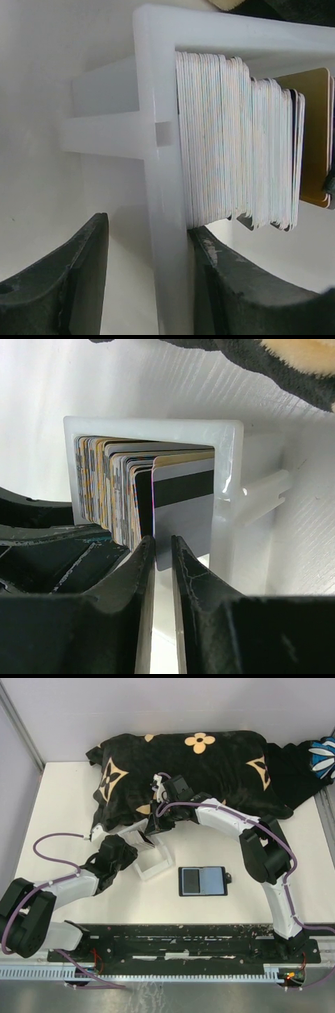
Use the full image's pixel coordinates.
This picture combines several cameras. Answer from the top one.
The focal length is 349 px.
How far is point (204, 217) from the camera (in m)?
0.113
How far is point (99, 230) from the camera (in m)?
0.120
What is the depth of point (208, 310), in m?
0.079
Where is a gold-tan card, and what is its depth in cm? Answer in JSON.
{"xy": [315, 136], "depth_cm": 13.9}
